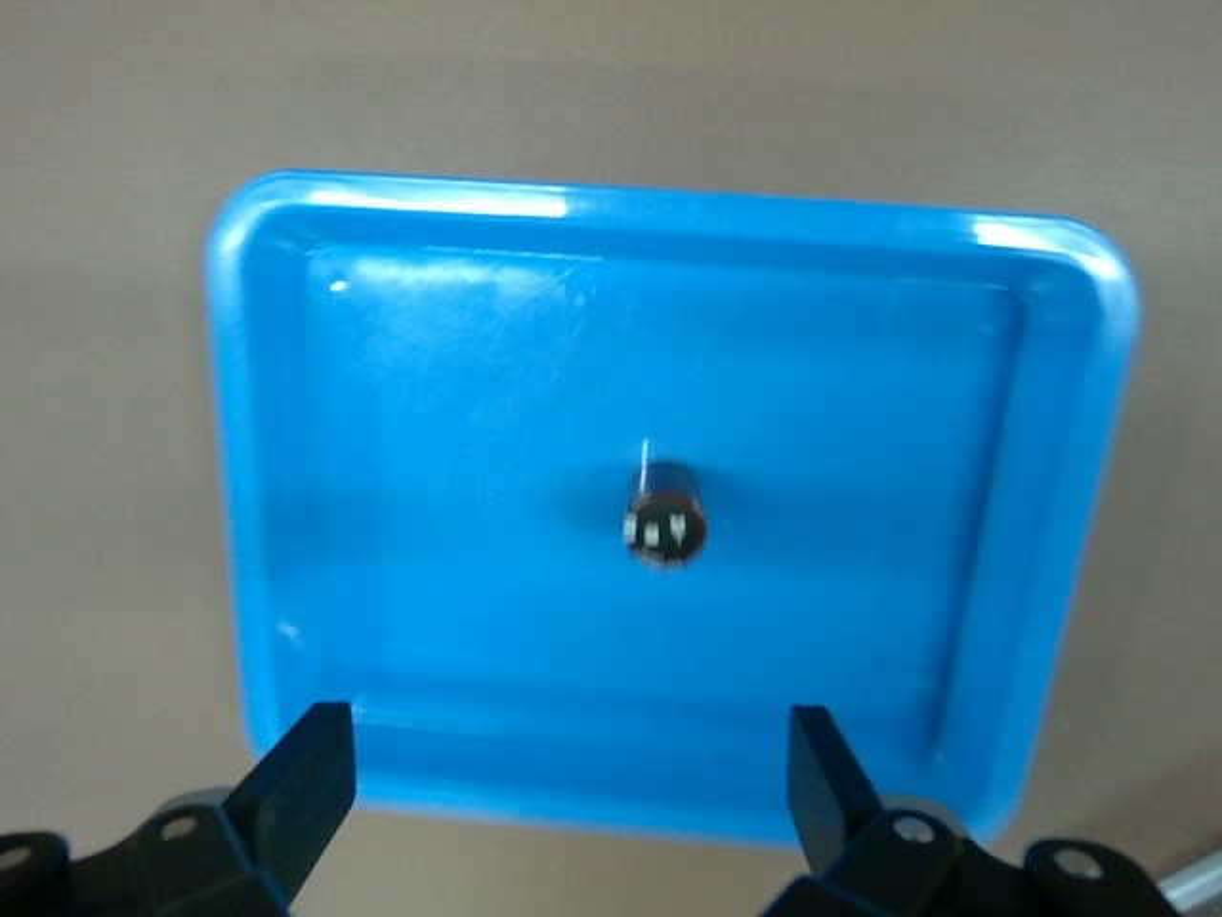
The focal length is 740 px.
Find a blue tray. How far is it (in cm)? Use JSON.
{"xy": [455, 362], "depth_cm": 29.8}
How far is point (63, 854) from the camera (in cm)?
10.2
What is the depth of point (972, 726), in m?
0.31
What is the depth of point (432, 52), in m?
0.27
